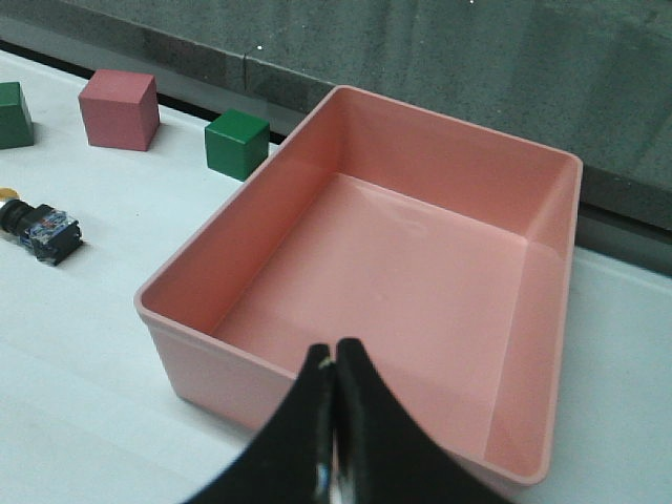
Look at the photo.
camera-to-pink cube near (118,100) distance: 51.8 centimetres
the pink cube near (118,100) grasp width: 7.7 centimetres
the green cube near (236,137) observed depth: 51.6 centimetres
